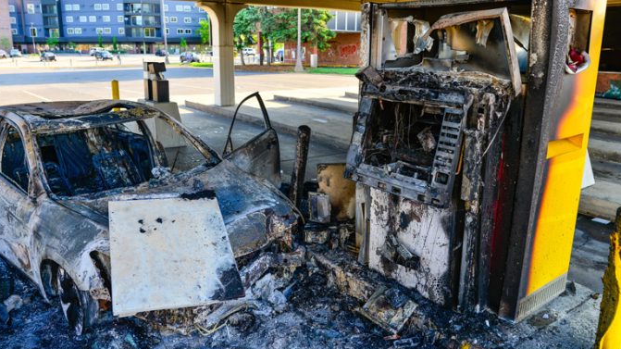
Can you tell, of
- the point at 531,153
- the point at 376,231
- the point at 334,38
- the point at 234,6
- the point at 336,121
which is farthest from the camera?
the point at 334,38

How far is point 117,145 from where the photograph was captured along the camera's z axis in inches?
201

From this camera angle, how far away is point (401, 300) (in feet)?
11.9

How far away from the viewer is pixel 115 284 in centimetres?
306

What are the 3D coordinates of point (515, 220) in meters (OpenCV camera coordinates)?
(1.33, 0.30, 3.19)

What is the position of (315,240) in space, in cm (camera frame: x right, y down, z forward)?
(4, 60, 452)

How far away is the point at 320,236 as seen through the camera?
451 cm

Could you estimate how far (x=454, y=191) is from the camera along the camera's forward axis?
3.22 metres

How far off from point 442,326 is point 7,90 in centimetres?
2040

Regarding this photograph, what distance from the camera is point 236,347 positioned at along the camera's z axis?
11.1ft

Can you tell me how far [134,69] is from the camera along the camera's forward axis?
33.6 metres

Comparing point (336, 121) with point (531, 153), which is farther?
point (336, 121)

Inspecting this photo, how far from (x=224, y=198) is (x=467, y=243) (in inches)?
76.2

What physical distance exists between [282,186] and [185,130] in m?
1.73

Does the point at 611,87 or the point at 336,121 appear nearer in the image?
the point at 336,121

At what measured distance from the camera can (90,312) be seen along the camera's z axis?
326cm

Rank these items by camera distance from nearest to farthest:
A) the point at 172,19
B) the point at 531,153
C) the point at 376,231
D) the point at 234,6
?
1. the point at 531,153
2. the point at 376,231
3. the point at 234,6
4. the point at 172,19

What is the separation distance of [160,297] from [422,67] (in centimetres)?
244

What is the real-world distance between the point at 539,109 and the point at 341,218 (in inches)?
90.7

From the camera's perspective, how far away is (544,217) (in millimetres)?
3244

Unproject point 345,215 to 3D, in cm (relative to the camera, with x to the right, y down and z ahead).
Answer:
(35, 40, 484)

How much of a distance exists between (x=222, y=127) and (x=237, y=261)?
338 inches

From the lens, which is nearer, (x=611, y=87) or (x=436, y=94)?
(x=436, y=94)
